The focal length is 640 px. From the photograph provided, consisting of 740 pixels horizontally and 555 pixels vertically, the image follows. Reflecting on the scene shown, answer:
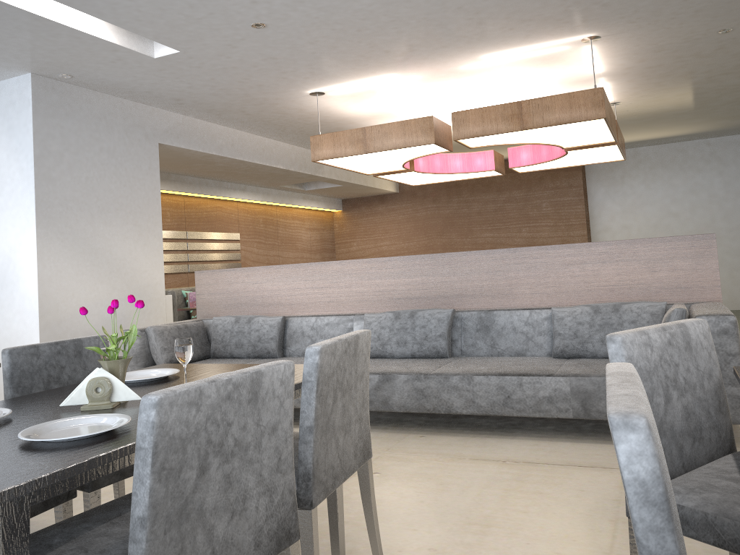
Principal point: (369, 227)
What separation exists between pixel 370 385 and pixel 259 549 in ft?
7.95

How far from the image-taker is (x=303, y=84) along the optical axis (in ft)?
17.5

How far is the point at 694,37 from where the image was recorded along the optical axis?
4796 mm

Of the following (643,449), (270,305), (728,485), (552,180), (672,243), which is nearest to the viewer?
(643,449)

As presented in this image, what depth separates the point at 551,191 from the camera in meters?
9.77

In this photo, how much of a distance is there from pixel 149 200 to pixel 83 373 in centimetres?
356

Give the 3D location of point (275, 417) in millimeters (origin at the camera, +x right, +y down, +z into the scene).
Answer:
(-189, 380, 1277)

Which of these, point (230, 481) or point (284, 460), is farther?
point (284, 460)

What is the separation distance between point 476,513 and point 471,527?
128 millimetres

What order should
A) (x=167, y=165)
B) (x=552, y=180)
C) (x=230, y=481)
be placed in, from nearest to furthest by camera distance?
(x=230, y=481), (x=167, y=165), (x=552, y=180)

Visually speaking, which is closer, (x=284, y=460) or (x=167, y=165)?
(x=284, y=460)

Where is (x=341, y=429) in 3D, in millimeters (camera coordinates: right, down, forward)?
(-75, 532, 1680)

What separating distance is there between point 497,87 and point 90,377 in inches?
193

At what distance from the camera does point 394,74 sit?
523 centimetres

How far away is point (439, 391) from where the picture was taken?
11.3ft

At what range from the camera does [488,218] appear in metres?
10.2

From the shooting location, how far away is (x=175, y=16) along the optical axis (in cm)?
380

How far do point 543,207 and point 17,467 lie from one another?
9.33 meters

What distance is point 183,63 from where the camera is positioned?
4.62m

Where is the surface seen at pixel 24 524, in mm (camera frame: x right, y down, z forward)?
(-563, 484, 1042)

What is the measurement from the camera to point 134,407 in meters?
1.58

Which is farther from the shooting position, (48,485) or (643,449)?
(48,485)

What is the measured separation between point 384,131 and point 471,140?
721mm
